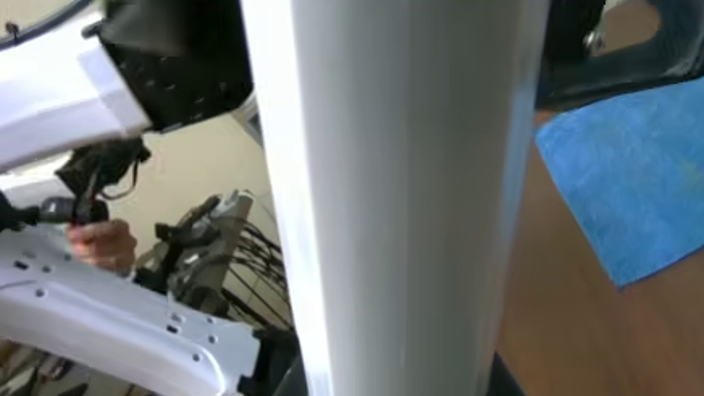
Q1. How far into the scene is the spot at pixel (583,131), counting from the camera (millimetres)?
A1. The depth is 617 millimetres.

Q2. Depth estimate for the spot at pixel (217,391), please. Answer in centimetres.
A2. It's roughly 38.8 centimetres from the lens.

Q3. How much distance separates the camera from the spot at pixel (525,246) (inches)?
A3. I'd say 21.8 inches.

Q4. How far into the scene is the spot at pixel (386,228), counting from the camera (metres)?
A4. 0.052 metres from the camera.

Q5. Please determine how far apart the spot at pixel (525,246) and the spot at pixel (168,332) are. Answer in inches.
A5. About 14.1 inches, straight-line.

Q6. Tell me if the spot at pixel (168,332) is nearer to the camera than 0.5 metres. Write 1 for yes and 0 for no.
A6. 1

